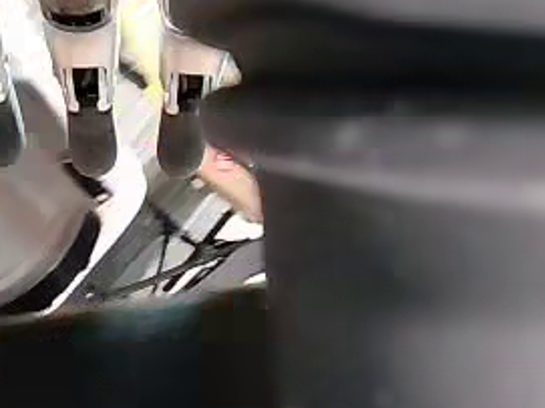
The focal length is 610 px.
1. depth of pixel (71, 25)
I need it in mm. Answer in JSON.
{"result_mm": 136}
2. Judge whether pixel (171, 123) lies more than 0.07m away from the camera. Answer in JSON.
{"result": true}
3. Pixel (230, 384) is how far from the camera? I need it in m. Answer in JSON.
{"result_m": 0.094}
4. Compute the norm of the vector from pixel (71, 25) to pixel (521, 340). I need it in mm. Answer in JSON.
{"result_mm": 118}
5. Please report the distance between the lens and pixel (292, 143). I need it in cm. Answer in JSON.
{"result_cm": 5.5}
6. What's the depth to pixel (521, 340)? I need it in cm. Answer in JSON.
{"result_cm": 5.5}
